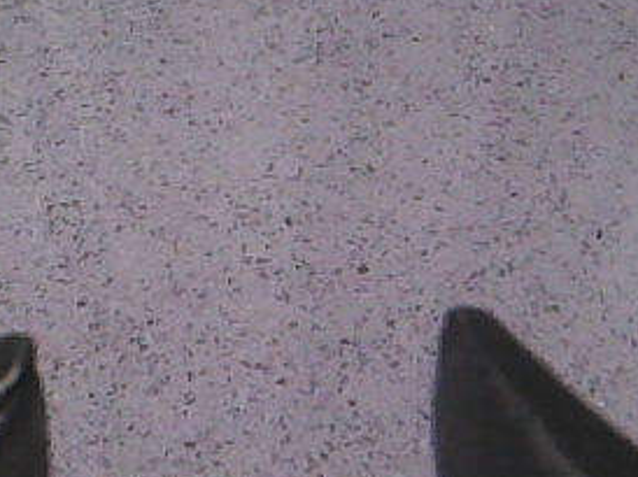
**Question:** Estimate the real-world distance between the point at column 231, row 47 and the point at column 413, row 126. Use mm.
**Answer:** 68 mm

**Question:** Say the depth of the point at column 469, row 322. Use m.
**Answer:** 0.118 m

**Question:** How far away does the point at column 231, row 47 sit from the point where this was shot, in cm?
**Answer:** 38.6 cm

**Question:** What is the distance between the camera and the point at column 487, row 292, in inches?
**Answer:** 13.5 in

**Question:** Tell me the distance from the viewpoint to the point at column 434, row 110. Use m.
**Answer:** 0.378 m

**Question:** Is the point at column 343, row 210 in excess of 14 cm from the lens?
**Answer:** yes

